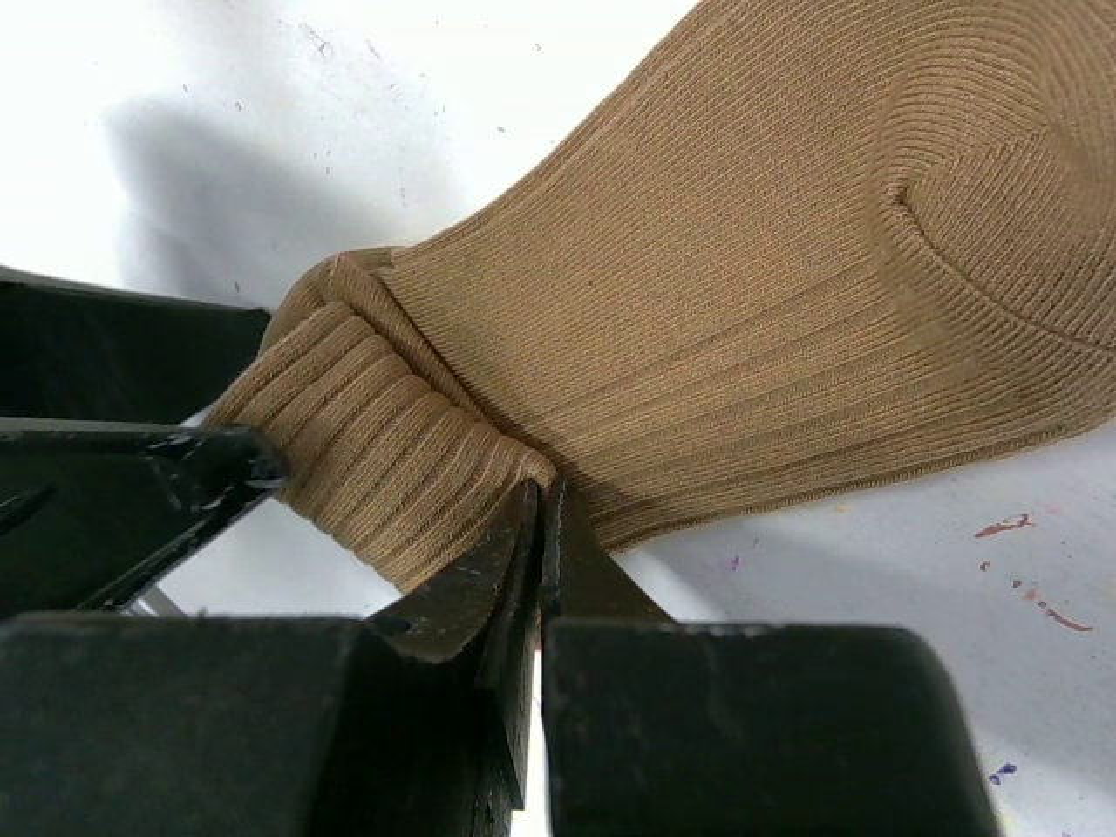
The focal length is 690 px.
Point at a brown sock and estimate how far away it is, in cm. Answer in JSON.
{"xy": [811, 269], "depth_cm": 11.1}
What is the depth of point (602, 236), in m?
0.129
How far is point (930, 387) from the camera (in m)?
0.106
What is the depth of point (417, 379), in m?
0.152
